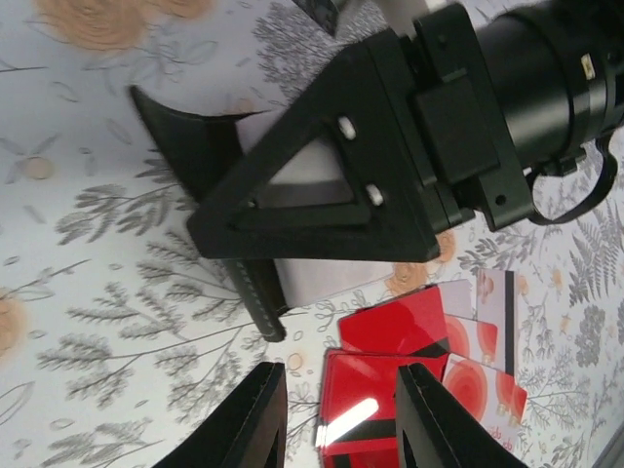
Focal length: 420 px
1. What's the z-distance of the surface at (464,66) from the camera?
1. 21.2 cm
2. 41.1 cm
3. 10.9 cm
3
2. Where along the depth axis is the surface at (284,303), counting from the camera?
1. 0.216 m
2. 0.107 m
1
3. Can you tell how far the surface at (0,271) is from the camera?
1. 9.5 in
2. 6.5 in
2
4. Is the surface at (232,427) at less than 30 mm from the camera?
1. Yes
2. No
2
